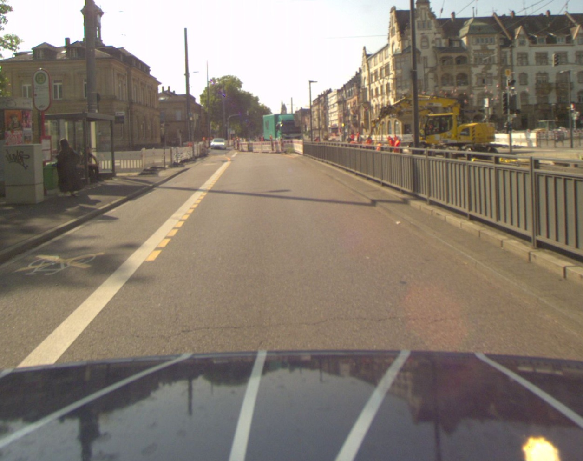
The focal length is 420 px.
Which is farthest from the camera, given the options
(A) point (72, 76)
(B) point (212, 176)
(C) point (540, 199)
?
(A) point (72, 76)

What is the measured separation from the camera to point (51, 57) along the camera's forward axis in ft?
134

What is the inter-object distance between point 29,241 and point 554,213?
748cm

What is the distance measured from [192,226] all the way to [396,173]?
4.36 metres

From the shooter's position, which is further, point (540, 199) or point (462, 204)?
point (462, 204)

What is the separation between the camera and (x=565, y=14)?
7651 centimetres

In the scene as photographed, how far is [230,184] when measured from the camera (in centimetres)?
1473

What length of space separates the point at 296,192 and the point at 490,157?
58.7 feet

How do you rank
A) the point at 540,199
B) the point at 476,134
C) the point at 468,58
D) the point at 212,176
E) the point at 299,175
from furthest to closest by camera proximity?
the point at 468,58, the point at 476,134, the point at 212,176, the point at 299,175, the point at 540,199

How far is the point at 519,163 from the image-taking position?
20.5m

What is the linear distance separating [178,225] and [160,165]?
15.8 meters

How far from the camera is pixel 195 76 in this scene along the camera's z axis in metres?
43.2

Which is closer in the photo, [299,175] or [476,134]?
[299,175]

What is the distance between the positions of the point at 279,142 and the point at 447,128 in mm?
15047

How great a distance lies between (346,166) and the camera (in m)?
14.3

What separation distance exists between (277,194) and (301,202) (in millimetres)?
1677

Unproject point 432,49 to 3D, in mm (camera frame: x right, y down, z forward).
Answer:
(24708, -31492, 70926)

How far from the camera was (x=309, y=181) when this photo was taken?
48.0 ft

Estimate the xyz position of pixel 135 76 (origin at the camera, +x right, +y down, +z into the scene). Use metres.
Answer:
(-19.12, -18.57, 47.79)

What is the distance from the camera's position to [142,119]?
51.0m

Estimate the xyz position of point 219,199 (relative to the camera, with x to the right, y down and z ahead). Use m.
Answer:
(-1.97, -0.86, 11.48)

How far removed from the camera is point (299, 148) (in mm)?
31616

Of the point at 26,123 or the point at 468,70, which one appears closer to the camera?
the point at 26,123
